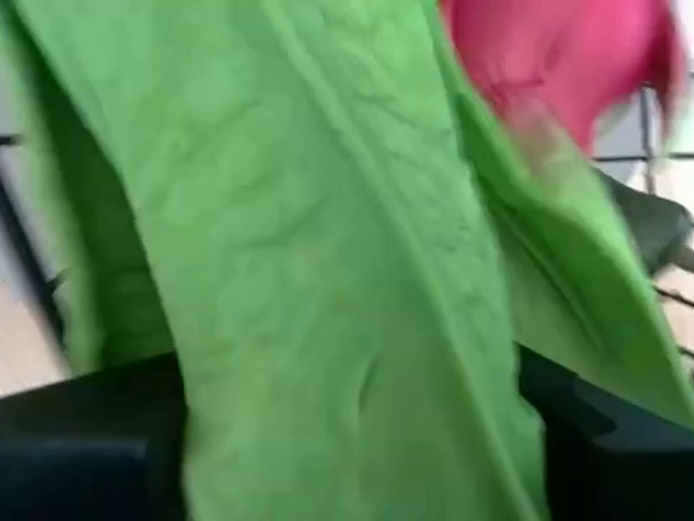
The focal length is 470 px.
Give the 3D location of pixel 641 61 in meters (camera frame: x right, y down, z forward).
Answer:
(0.100, -0.067, 0.161)

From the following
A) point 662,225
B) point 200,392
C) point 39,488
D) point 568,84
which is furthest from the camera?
point 662,225

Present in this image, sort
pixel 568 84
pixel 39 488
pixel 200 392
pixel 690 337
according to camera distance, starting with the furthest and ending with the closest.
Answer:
pixel 690 337, pixel 568 84, pixel 200 392, pixel 39 488

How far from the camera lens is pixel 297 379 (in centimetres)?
6.5

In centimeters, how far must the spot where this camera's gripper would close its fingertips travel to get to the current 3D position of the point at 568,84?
11.3

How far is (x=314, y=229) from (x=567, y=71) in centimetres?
13.2

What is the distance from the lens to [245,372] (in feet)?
0.21

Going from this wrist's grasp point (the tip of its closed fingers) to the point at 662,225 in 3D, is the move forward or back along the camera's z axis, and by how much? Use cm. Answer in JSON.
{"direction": "forward", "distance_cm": 8.2}

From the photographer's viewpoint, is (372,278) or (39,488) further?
(372,278)

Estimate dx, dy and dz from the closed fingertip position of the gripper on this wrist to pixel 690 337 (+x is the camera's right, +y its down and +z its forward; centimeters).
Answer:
(22.5, 3.3, 21.2)

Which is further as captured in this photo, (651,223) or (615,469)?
(651,223)

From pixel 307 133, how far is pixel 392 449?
4.7 cm

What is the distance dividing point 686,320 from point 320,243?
341 mm

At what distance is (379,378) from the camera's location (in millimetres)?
66

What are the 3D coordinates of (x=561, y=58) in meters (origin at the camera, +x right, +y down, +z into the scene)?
(0.071, -0.066, 0.156)

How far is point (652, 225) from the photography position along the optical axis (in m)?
0.19

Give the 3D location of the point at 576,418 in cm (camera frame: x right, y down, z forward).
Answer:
(3.0, 2.1, 6.3)

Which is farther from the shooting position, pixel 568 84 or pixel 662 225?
pixel 662 225

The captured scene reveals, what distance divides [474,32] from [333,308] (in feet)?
0.41

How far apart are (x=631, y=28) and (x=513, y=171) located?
81mm

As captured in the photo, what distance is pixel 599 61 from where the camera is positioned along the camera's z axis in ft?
0.52

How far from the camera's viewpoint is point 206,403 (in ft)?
0.21

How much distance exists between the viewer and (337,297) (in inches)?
2.67

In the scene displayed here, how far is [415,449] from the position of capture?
6.5cm

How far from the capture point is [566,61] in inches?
6.16

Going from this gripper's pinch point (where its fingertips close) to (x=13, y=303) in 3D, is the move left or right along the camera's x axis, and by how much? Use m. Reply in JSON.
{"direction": "left", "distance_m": 0.153}

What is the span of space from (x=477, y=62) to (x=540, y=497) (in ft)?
0.43
